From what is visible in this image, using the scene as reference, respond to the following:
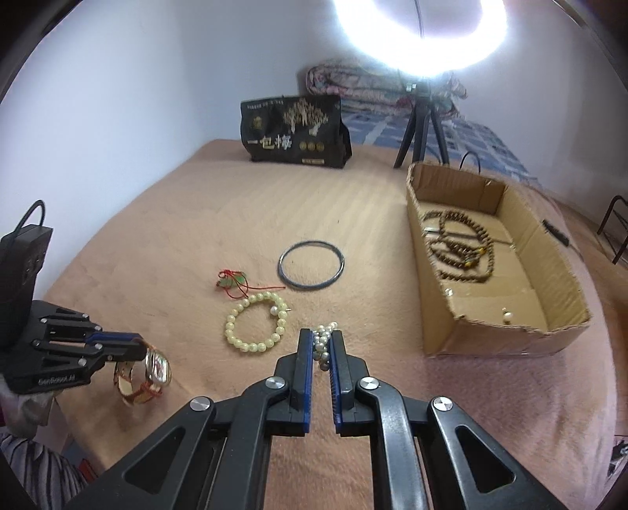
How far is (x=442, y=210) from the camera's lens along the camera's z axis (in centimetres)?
30.6

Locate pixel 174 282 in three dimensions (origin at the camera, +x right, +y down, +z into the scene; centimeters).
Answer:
(-16.8, 1.2, 25.3)

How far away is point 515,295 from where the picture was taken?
7.68 inches

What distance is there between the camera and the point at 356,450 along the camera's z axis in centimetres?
13.2

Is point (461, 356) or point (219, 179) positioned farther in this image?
point (219, 179)

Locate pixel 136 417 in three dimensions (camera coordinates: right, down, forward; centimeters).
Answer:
(-16.4, 13.3, 14.4)

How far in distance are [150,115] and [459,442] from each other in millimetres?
739

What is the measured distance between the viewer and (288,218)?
319mm

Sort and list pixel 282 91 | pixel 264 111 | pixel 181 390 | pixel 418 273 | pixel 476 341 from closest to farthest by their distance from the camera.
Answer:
pixel 476 341 → pixel 181 390 → pixel 418 273 → pixel 264 111 → pixel 282 91

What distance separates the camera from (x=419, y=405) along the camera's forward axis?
0.07 meters

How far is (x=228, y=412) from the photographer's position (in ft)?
0.22

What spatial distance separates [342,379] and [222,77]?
0.88 metres

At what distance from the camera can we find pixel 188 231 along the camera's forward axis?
0.32m

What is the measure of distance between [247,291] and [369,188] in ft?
0.85

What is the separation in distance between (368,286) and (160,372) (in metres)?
0.20

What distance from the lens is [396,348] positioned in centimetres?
18.3

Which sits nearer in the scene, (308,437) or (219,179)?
(308,437)

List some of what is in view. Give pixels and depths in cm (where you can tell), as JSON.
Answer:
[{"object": "black printed bag", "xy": [294, 132], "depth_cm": 41.7}, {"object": "dark bangle", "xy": [312, 265]}, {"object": "tripod", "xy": [422, 130], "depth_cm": 29.7}, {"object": "white pearl necklace", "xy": [324, 343]}, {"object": "brown bead necklace", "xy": [463, 251]}, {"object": "watch", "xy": [155, 367], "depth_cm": 14.0}]
